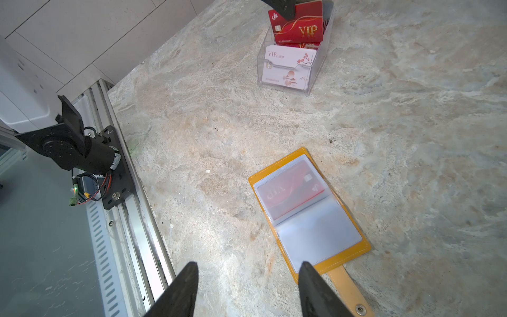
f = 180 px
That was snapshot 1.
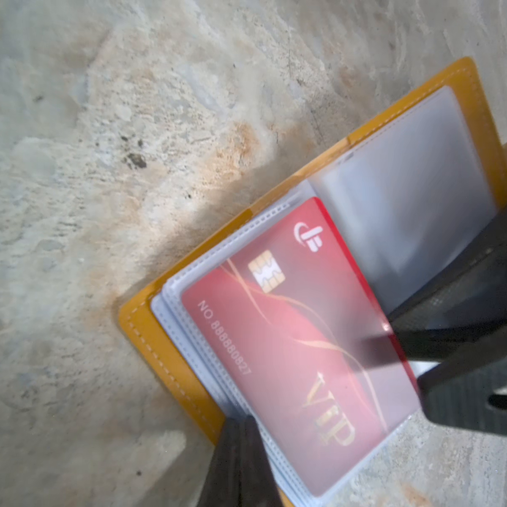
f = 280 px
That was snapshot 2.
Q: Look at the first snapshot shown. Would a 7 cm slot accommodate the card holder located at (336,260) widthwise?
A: no
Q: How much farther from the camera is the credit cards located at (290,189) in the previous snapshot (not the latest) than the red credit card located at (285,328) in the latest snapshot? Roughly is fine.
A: 18 cm
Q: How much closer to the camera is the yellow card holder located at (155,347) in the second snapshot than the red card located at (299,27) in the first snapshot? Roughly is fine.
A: 21 cm
